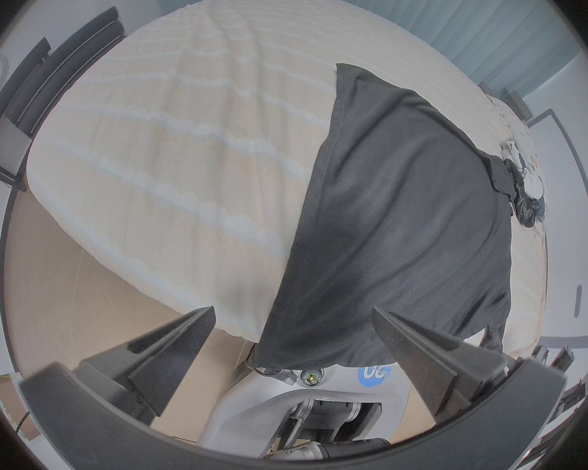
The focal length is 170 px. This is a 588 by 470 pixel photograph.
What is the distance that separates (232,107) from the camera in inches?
6.04

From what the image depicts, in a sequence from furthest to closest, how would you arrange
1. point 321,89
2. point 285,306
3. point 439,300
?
point 321,89 > point 439,300 > point 285,306

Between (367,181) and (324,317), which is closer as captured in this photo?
(324,317)

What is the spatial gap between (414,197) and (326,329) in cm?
17.5

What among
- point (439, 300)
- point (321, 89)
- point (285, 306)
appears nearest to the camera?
point (285, 306)

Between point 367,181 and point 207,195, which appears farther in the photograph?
point 367,181

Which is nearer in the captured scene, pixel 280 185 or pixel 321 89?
pixel 280 185

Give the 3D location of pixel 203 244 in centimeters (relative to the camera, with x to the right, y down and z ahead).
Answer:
(-7.5, 0.8, 13.2)

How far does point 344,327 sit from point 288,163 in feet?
0.515

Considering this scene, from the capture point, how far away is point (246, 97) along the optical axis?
0.520 feet

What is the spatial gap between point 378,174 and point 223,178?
0.158 m

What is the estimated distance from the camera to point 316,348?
0.441ft

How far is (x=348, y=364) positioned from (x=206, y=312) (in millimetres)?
148

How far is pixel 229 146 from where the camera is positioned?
0.481ft

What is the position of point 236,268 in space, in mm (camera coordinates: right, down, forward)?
(-47, 28, 134)

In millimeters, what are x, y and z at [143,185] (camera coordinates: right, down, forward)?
(-146, -46, 127)

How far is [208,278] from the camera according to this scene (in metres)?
0.129

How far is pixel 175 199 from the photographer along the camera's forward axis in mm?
132

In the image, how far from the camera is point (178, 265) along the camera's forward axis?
0.126m

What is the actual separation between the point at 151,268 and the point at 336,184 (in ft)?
0.615

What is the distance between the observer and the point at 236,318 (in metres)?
0.131

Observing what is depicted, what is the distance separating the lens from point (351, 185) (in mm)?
158

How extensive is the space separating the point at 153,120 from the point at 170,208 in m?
0.120
